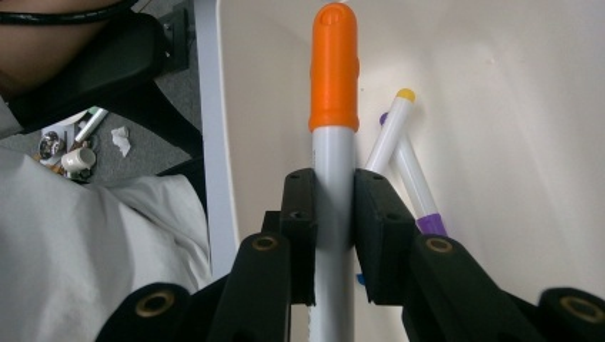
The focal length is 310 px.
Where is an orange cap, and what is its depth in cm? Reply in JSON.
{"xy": [334, 61], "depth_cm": 10.4}
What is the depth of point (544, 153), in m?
0.21
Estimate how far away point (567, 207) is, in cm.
20.5
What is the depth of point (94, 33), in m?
0.35
